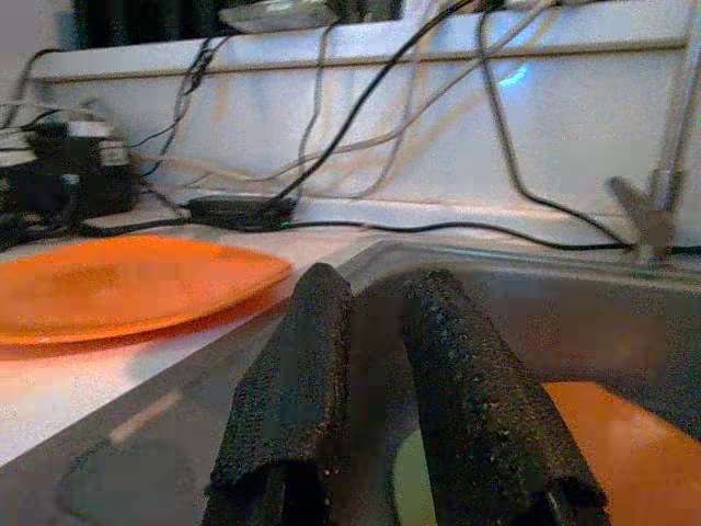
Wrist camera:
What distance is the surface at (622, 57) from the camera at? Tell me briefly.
The distance between the lens and the surface at (622, 57) is 42.4 cm.
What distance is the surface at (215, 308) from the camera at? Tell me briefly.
The distance between the lens and the surface at (215, 308) is 26.2 cm.
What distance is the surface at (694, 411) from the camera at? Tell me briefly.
The distance between the lens and the surface at (694, 411) is 38.1 cm.
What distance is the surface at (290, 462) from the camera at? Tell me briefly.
The distance between the lens and the surface at (290, 462) is 5.6 cm.
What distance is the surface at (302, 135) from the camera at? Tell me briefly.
The distance between the lens and the surface at (302, 135) is 56.6 cm.
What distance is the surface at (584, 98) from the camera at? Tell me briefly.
The distance between the lens and the surface at (584, 98) is 44.3 cm.
